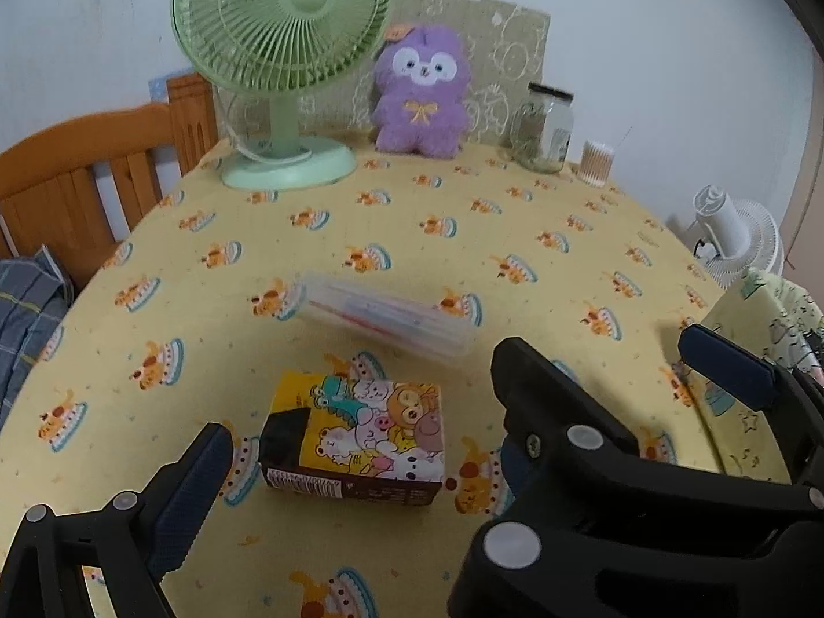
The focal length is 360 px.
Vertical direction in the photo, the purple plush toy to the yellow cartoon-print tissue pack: down.
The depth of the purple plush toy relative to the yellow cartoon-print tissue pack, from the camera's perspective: farther.
